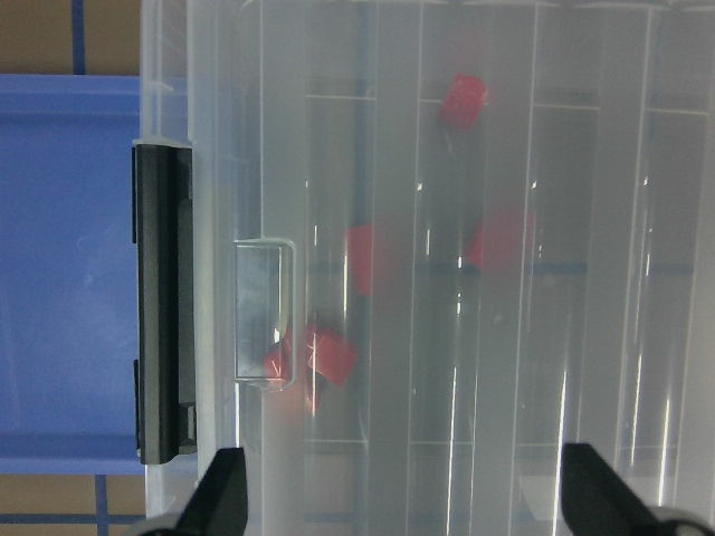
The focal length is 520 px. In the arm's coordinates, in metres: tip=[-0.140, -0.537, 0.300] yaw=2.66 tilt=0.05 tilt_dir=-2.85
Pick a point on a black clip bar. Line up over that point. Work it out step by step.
Black clip bar: at (162, 303)
Going straight down, the gripper lands at: (364, 309)
Error right in the picture ≈ -0.115 m
Error up in the picture ≈ 0.034 m
Picture right, in the arm's axes = (cos(yaw), sin(yaw)) = (cos(2.66), sin(2.66)) = (-0.886, 0.463)
Picture up, in the arm's axes = (-sin(yaw), cos(yaw)) = (-0.463, -0.886)
Move = error right × picture right + error up × picture up = -0.115 × (-0.886, 0.463) + 0.034 × (-0.463, -0.886) = (0.086, -0.083) m
New position = tip + move = (-0.140, -0.537) + (0.086, -0.083) = (-0.054, -0.620) m
Distance to move = √(0.086² + (-0.083)²) = 0.120 m
Lined up before the move (within 0.02 m)? 0.120 ≥ 0.02, so no
